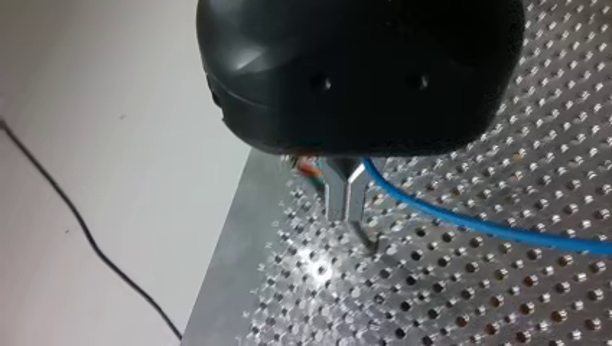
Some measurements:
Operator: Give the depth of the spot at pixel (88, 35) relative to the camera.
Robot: 51.8 inches.
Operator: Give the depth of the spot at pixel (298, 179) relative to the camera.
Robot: 15.6 inches.
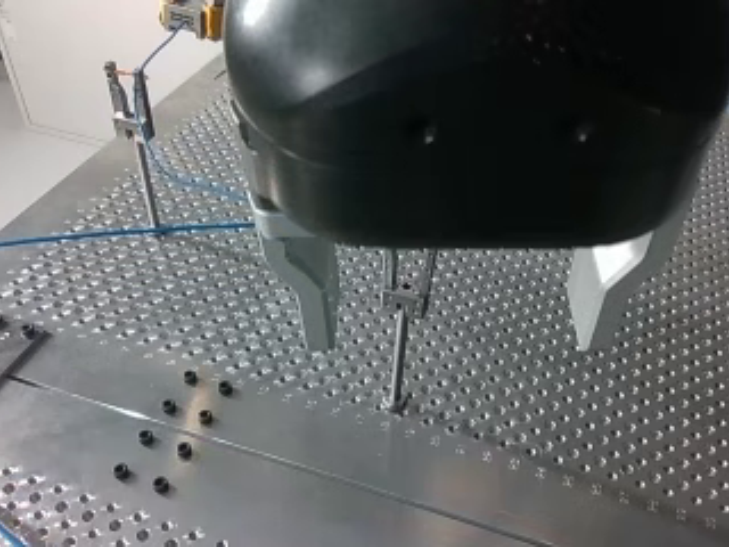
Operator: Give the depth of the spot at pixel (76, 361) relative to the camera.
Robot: 22.1 inches.
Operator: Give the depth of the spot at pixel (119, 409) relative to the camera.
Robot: 20.8 inches.
